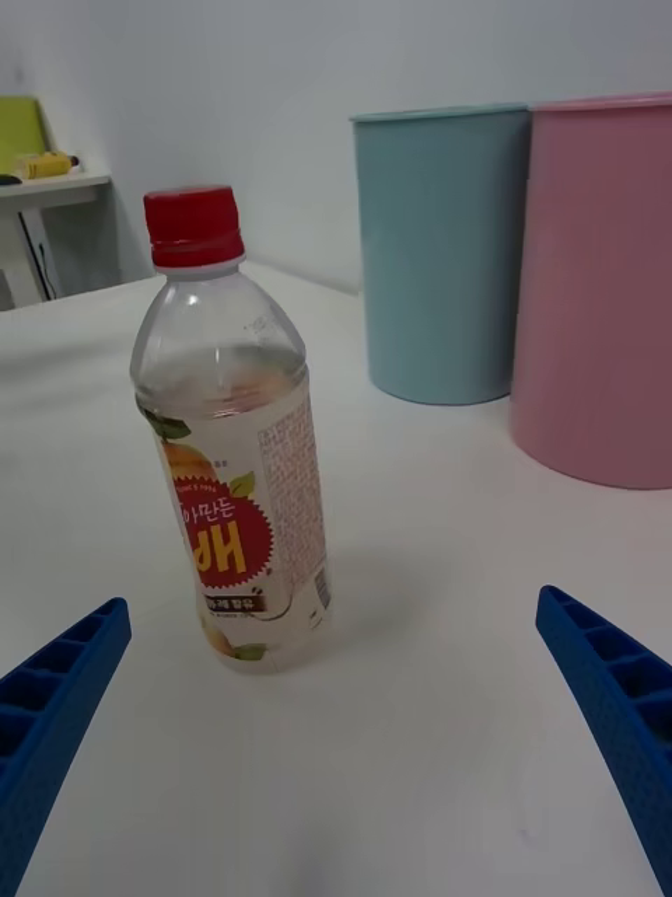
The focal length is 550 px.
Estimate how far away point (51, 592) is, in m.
0.323
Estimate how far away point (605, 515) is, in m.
0.343
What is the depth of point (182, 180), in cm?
112.2
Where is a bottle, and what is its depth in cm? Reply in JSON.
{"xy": [224, 390], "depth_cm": 19.2}
